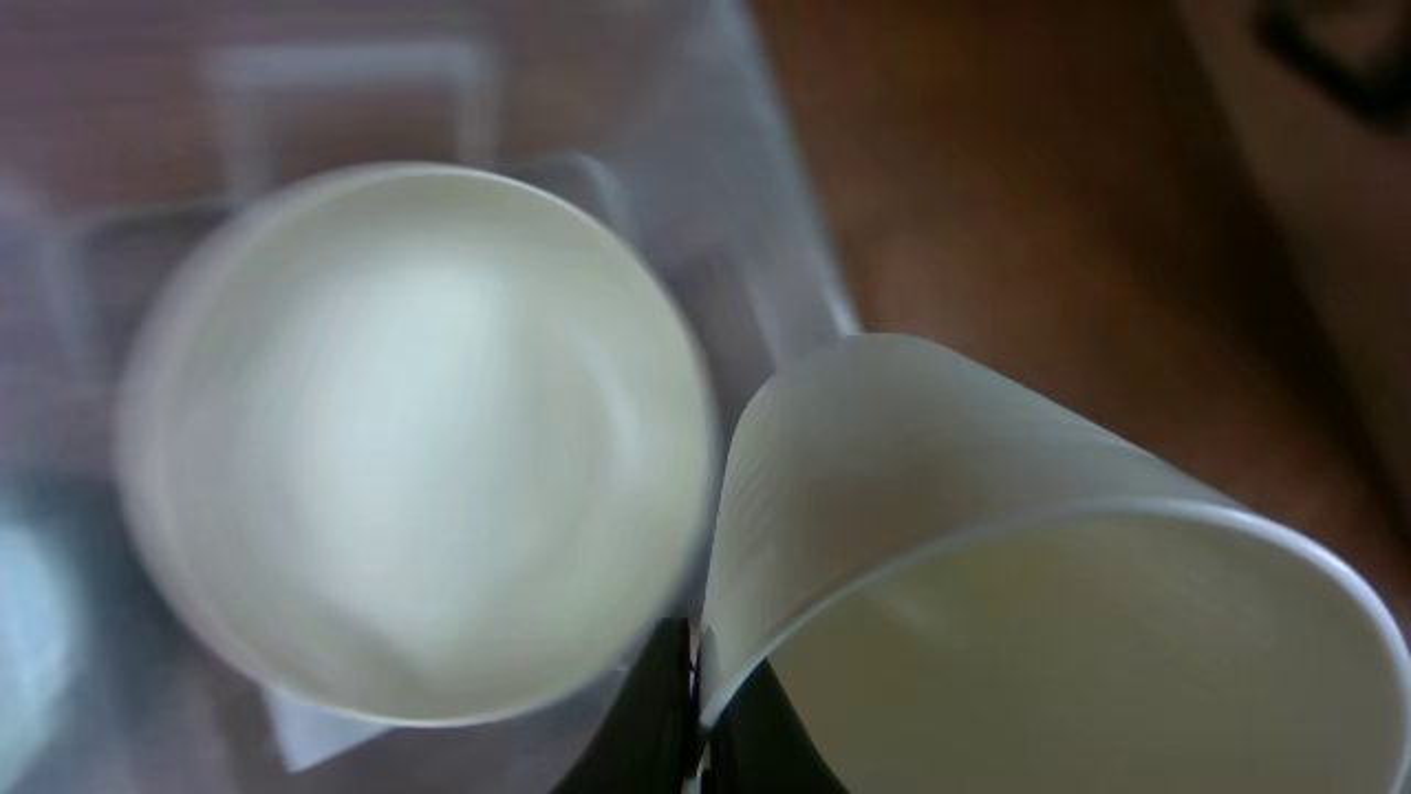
narrower than 46 cm, the cream bowl at <419, 442>? Write 1 for yes and 0 for no.
1
Which one is closer up, the pale translucent cup at <1037, 596> or the cream bowl at <419, 442>?
the pale translucent cup
